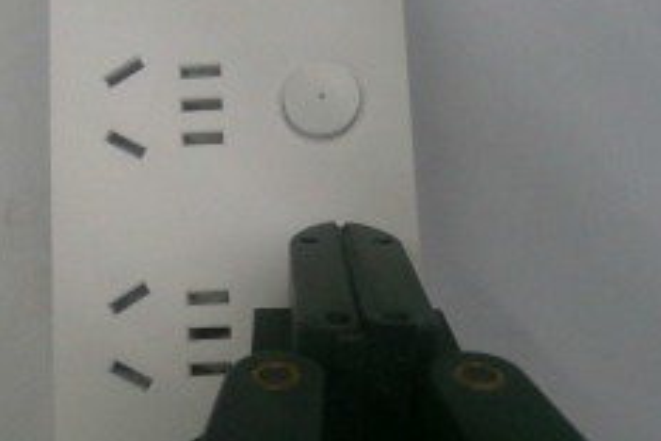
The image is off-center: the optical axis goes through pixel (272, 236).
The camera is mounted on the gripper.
Operator: Please provide the camera-relative position of the white power strip as an (x, y, z) triple in cm, using the convention x right, y down, z forward.
Robot: [-0.8, -2.3, 11.4]
Operator: in camera coordinates (x right, y down, z forward), what is the position of the round button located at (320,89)? use cm.
Robot: [0.9, -2.7, 11.3]
